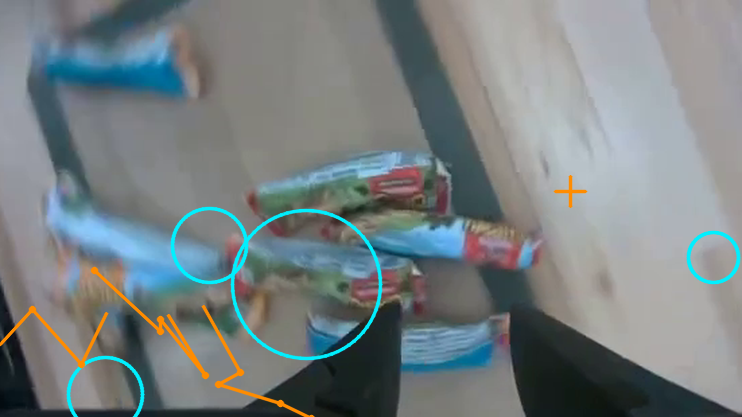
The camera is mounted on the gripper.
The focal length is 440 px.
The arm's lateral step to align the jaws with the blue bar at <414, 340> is 0.012 m left.
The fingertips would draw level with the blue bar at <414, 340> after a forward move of 0.121 m.
